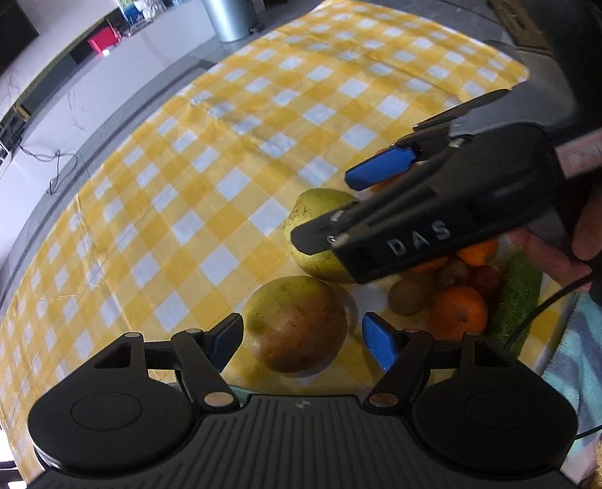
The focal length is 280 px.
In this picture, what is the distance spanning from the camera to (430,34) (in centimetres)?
33.4

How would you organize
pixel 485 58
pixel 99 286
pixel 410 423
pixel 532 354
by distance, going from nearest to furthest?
pixel 410 423, pixel 532 354, pixel 99 286, pixel 485 58

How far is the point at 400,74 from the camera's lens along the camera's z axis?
295mm

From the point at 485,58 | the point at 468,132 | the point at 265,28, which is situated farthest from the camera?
the point at 265,28

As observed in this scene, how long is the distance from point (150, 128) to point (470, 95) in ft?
1.440

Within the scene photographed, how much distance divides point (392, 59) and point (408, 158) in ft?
0.865

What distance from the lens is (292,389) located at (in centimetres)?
19.2

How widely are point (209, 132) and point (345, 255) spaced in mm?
284

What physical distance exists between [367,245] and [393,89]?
11.11 inches

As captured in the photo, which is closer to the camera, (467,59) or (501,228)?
(501,228)

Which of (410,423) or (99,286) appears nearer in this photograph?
(410,423)

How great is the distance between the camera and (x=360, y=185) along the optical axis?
0.658ft

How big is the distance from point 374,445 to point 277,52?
461mm

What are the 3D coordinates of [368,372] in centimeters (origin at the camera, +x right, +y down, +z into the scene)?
(4.9, 8.9, 18.9)

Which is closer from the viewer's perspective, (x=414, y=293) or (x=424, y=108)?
(x=414, y=293)

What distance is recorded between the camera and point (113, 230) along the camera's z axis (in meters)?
0.278

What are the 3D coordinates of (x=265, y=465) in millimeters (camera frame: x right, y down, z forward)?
(-7, 39, 40)

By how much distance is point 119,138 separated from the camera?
3.347 ft

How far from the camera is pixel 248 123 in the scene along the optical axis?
298 mm

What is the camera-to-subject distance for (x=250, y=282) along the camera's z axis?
0.229 m

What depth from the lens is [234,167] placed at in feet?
0.905

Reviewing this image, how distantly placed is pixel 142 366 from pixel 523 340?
8.64 inches

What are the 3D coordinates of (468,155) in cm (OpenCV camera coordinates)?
(5.9, -3.4, 8.2)
